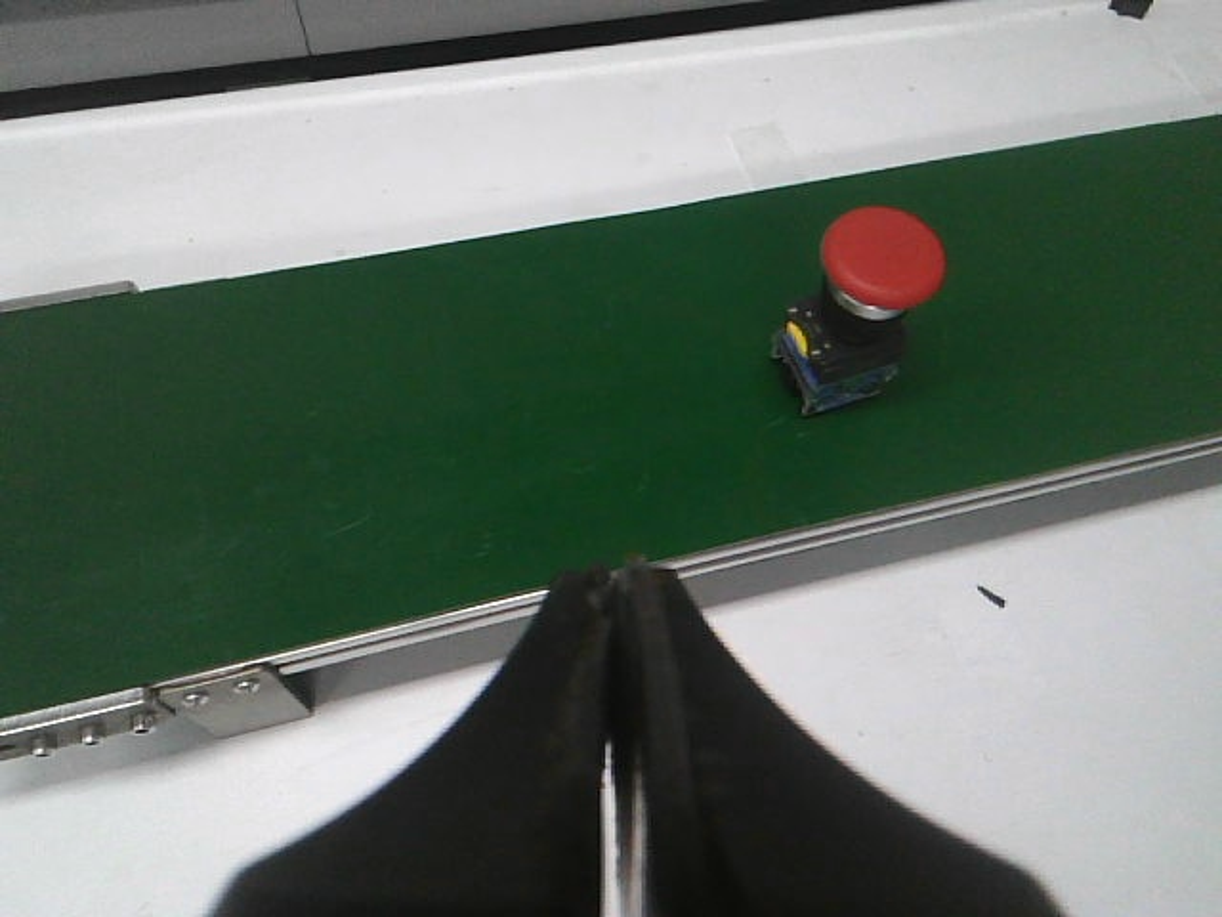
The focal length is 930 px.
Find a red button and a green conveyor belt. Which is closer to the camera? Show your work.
Red button: pixel (884, 256), depth: about 28.1 cm
Green conveyor belt: pixel (252, 467), depth: about 32.0 cm
Compare the depths: 28.1 < 32.0
Answer: red button
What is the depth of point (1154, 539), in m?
0.404
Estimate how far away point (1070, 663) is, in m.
0.376
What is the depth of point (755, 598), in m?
0.382
